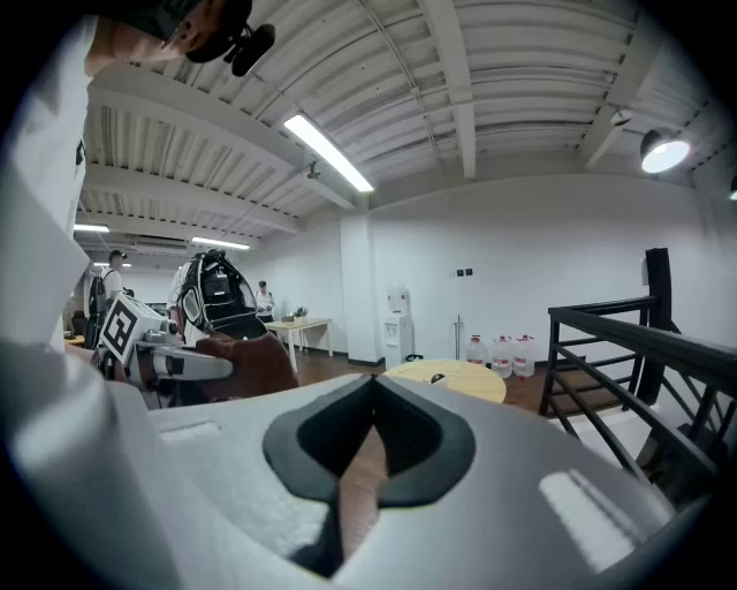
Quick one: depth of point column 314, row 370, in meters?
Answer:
2.60
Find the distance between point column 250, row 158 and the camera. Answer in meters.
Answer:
1.63
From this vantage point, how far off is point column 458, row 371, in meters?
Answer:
0.84
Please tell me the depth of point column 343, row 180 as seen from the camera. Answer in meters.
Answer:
2.39
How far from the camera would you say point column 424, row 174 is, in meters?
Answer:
2.30
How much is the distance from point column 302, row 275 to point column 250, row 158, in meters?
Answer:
2.38
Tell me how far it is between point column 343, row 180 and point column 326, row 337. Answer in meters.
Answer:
2.82
